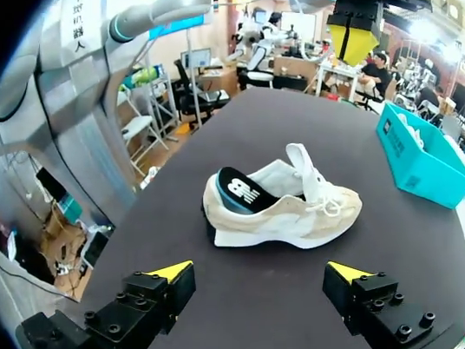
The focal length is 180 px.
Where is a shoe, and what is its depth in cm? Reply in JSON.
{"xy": [285, 202], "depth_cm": 23.9}
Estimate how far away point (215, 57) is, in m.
3.233
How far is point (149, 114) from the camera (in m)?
1.557
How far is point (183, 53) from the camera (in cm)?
196.3
